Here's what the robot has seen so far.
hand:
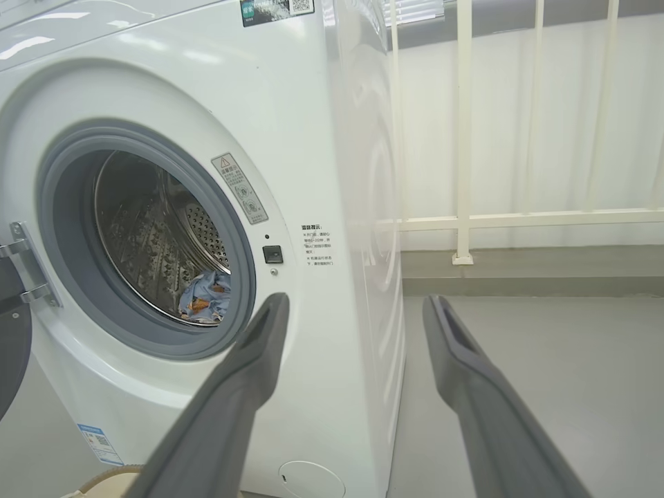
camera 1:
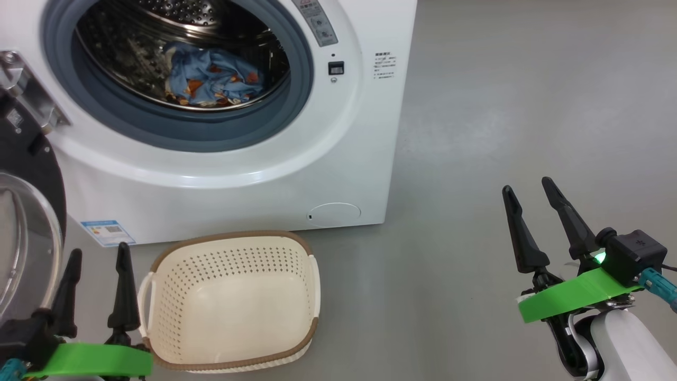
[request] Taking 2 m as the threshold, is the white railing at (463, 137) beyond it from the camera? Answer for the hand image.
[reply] No.
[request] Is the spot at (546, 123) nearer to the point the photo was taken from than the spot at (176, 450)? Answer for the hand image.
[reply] No.
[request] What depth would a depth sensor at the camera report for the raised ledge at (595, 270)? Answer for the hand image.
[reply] Around 1.039 m.
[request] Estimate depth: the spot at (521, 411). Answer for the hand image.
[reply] Around 0.063 m.
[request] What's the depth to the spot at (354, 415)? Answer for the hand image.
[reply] Around 0.427 m.
